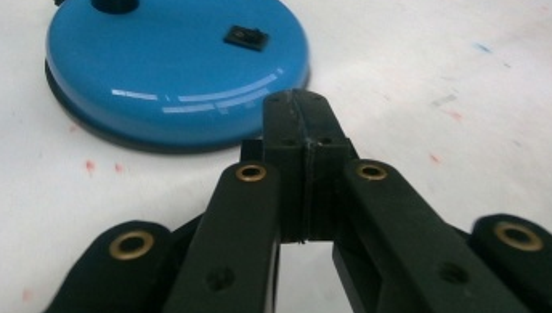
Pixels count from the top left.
Based on this photo, what's the distance between the small black switch near (246, 37) and point (37, 246) (centimeters)? Round it. -> 16 centimetres.
Estimate depth: the small black switch near (246, 37). Report lengths in centimeters. Round it. -> 22 centimetres.
depth of point (37, 246)
Report lengths in centimeters. Round it. -> 16 centimetres.
I'd like the distance from the camera to point (40, 146). Report lengths in centimeters. Round it. -> 19 centimetres.
depth from camera for point (172, 12)
Report lengths in centimeters. Round it. -> 23 centimetres.
